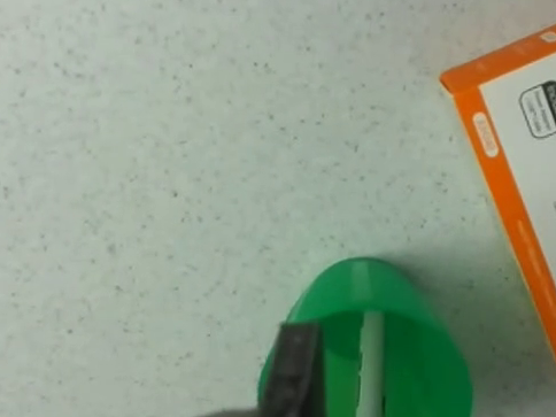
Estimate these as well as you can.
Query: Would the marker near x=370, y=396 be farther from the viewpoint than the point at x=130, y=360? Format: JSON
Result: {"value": false}
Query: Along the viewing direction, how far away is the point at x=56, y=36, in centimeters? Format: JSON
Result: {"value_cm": 34.6}
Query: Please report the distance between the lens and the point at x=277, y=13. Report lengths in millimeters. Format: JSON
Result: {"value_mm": 336}
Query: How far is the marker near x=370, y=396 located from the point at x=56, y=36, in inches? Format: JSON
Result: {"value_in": 7.3}
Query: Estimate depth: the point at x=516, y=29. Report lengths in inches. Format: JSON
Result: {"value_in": 13.0}
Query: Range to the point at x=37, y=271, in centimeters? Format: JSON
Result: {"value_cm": 37.8}
